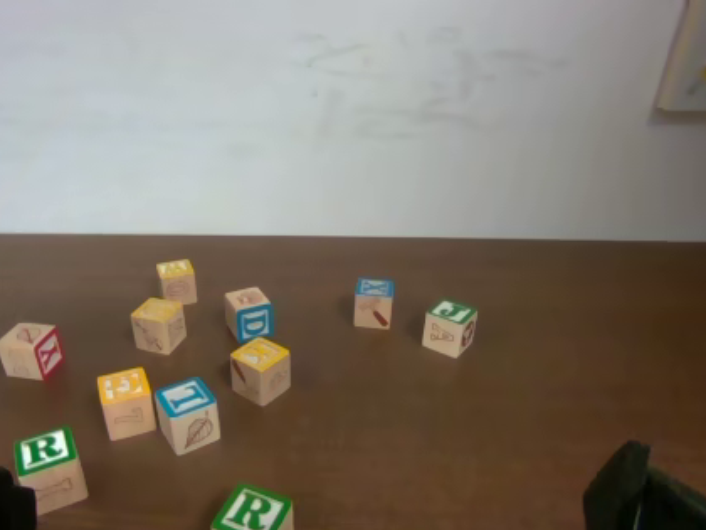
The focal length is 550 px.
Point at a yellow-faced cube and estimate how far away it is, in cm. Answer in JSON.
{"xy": [259, 359], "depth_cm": 36.9}
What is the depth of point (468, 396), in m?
0.38
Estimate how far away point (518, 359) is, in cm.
41.8
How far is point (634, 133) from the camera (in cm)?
55.5
